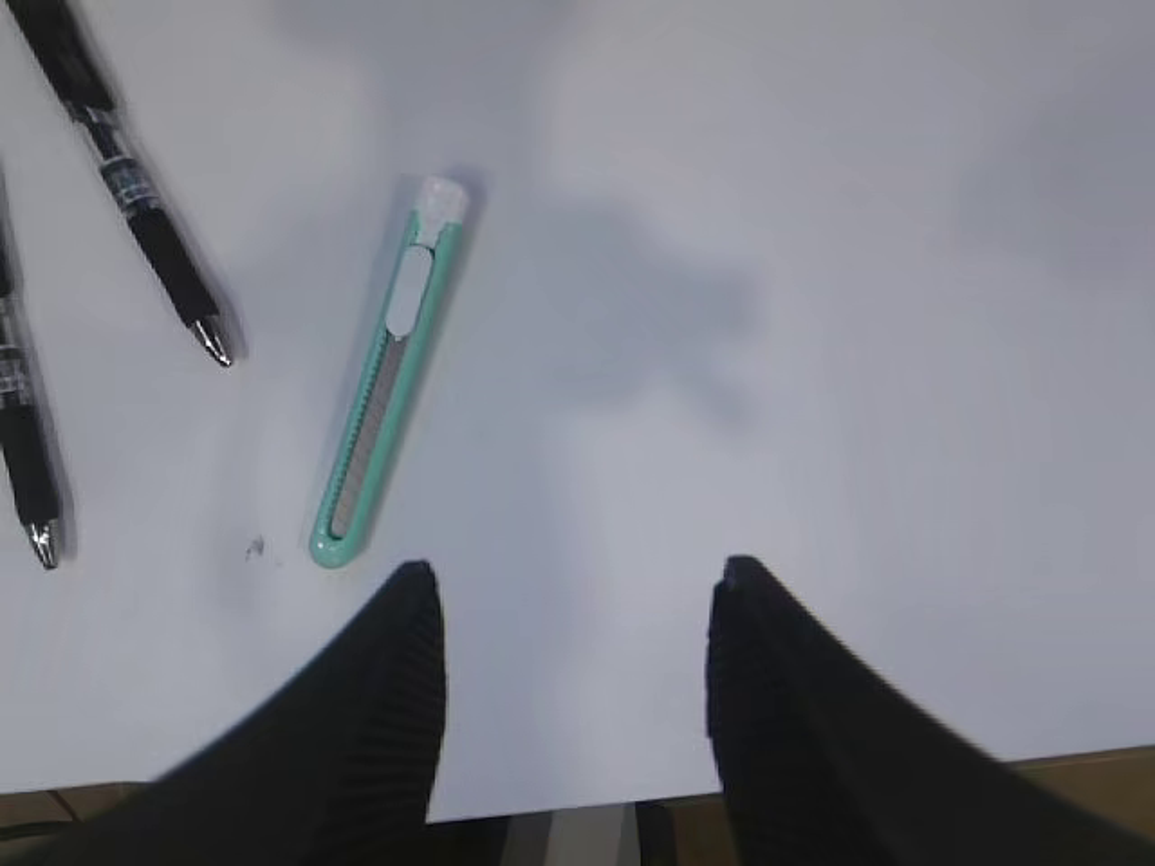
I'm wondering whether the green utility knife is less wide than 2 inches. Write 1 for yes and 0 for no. 1
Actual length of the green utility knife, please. 5.0 inches
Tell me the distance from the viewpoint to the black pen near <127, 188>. 11.0 inches
